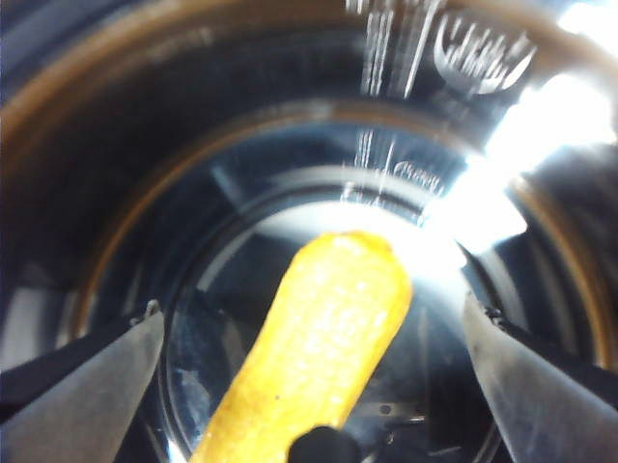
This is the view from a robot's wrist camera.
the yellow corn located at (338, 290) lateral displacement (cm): right by 0.7
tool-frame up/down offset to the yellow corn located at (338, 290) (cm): up by 0.9
